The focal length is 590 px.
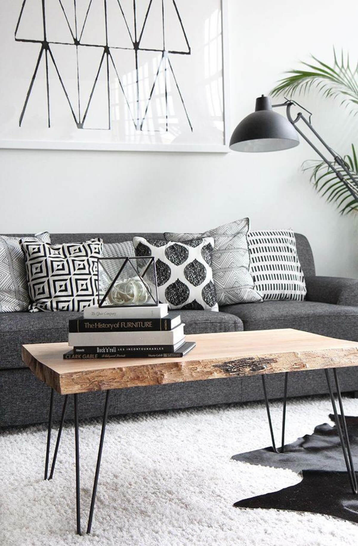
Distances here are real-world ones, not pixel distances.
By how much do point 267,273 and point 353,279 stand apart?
45 cm

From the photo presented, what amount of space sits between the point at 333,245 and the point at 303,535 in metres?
2.62

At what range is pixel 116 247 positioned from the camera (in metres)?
2.97

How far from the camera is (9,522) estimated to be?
5.01 ft

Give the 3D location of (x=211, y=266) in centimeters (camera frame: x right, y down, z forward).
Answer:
(17, -4, 300)

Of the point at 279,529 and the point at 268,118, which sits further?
the point at 268,118

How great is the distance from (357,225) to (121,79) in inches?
69.5

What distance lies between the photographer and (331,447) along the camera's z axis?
2055mm

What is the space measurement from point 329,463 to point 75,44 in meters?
2.58

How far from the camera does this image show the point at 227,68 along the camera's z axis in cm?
355

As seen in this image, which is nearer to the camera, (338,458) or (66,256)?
(338,458)

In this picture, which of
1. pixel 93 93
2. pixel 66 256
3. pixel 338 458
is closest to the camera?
pixel 338 458

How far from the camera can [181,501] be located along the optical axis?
1.64 metres

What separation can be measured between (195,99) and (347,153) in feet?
3.59

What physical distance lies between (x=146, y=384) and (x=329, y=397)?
5.11 feet

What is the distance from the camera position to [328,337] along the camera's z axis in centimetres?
179

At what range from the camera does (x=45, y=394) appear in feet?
7.46

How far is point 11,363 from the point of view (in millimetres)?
2227

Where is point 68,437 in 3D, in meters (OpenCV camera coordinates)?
(-0.42, 0.62, 2.22)

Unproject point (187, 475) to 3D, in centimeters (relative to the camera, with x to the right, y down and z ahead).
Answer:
(3, 63, 182)

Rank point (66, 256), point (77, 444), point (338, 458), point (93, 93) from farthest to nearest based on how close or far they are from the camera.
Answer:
1. point (93, 93)
2. point (66, 256)
3. point (338, 458)
4. point (77, 444)

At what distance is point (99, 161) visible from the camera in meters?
3.37

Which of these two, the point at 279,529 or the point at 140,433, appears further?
the point at 140,433
